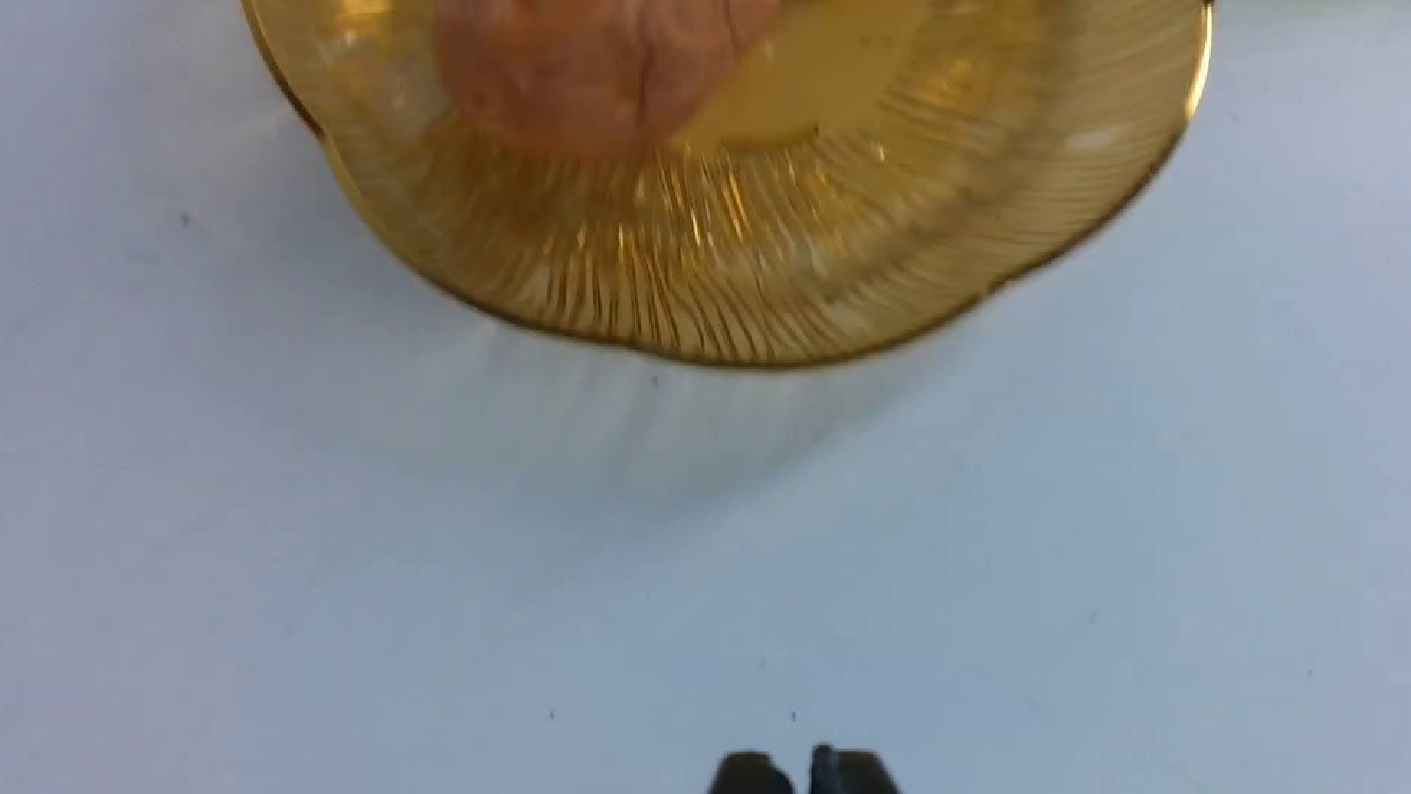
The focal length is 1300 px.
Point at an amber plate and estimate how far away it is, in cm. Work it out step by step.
Location: (765, 280)
Edge pixels: (337, 179), (1151, 179)
Apparent span = 1151 − 337 = 814 px
Physical span ≈ 21.3 cm
Depth = focal length × physical span ÷ apparent span = 1300 × 21.3 ÷ 814 = 34.0 cm
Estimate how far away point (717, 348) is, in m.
0.359
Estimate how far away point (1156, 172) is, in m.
0.350
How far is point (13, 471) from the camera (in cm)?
35.8
